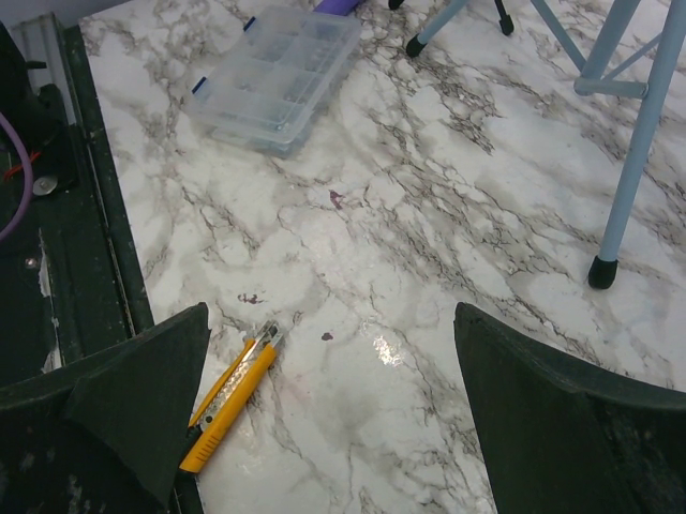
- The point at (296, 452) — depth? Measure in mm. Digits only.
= 325
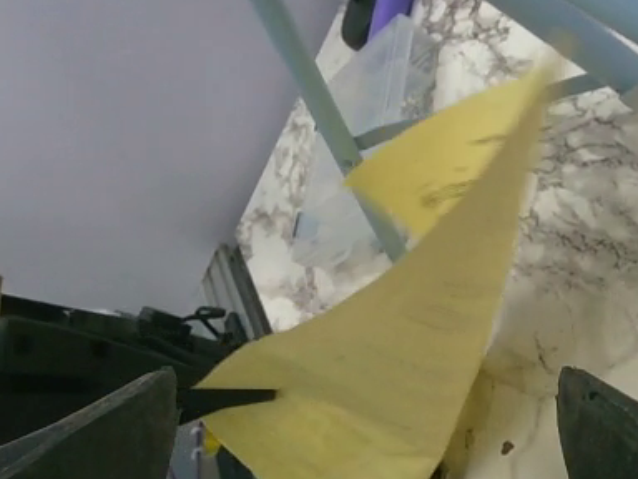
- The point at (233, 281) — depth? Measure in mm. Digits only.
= 879
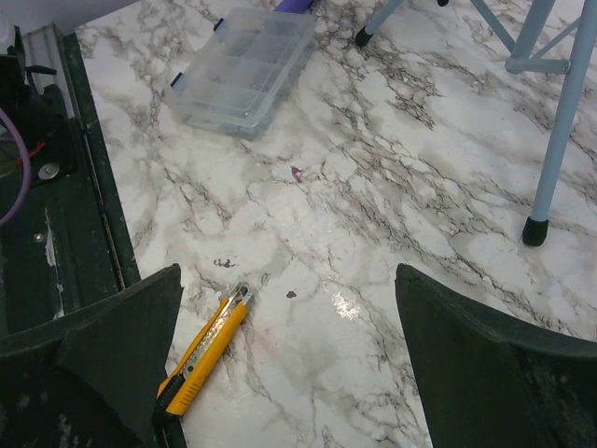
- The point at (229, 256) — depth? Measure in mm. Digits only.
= 396
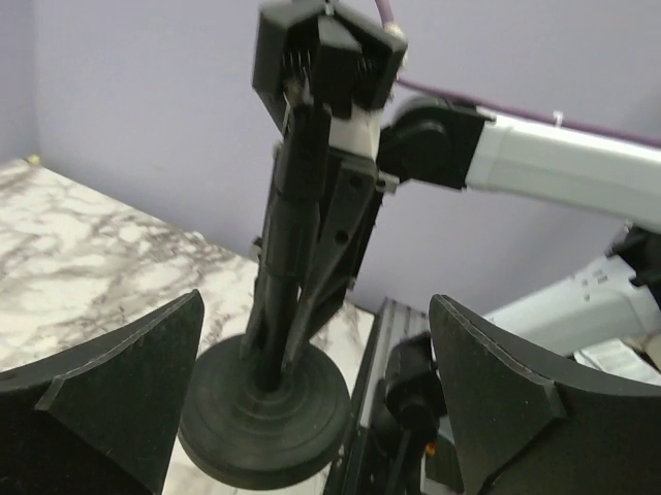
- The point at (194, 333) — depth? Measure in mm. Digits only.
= 140
